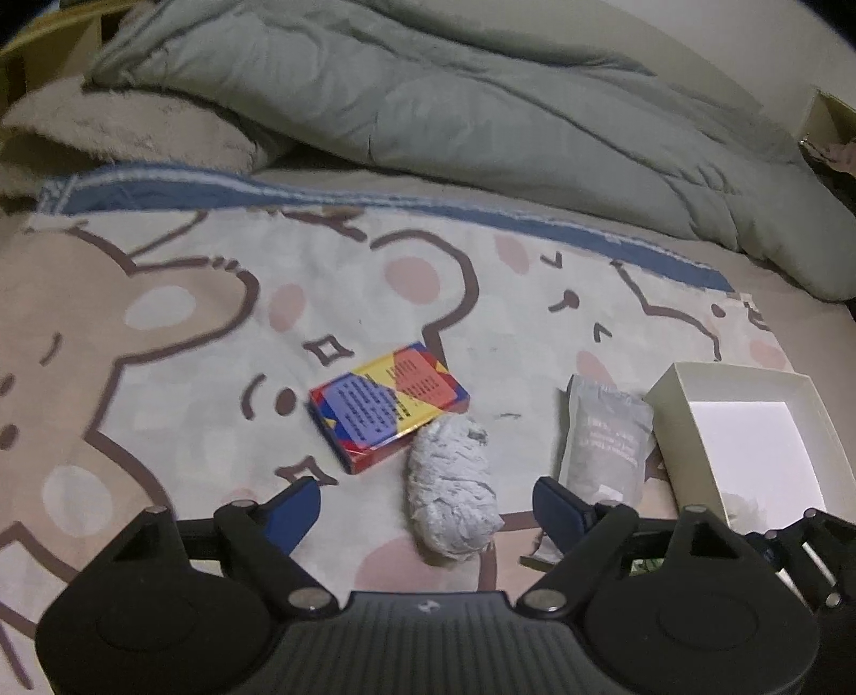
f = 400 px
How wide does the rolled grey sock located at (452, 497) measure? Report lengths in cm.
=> I'd say 4.6 cm.
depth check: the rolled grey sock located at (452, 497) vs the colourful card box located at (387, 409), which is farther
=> The colourful card box is further away.
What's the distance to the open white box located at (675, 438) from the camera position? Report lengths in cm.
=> It's roughly 26.5 cm from the lens.
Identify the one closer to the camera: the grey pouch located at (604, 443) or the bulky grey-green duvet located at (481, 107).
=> Pretty sure it's the grey pouch.
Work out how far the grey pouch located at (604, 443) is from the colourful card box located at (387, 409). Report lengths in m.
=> Around 0.146 m, point to point.
